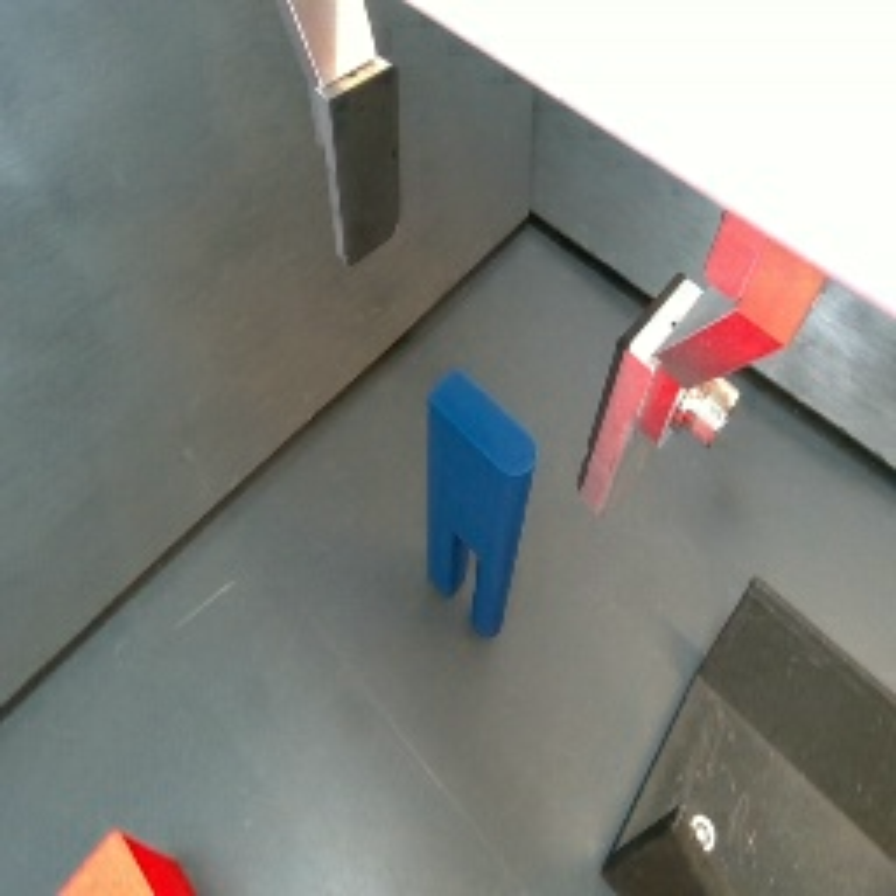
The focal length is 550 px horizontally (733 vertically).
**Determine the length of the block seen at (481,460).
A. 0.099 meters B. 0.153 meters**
A.

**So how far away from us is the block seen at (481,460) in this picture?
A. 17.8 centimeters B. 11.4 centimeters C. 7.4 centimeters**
A.

